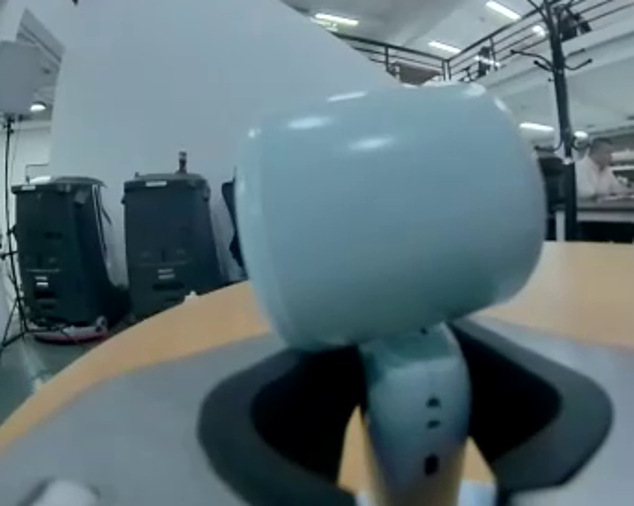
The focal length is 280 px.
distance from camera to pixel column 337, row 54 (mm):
2190
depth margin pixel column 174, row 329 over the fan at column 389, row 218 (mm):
320
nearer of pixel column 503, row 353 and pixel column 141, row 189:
pixel column 503, row 353
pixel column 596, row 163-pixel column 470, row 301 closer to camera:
pixel column 470, row 301
